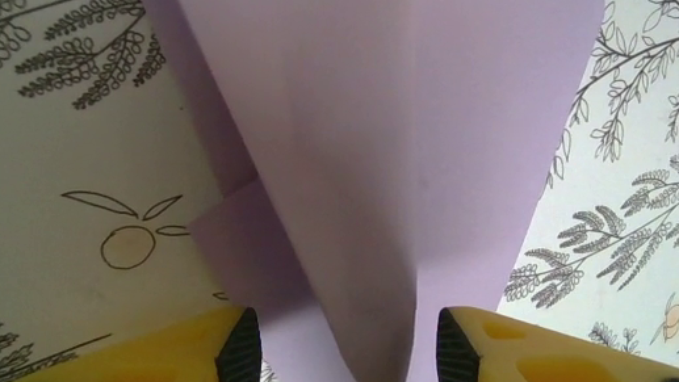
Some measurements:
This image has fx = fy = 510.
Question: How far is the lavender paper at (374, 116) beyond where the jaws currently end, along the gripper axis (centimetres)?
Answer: 2.5

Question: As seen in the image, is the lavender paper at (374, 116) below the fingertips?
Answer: no

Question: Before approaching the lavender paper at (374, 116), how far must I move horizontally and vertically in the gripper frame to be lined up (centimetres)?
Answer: right: 0.5 and up: 3.2

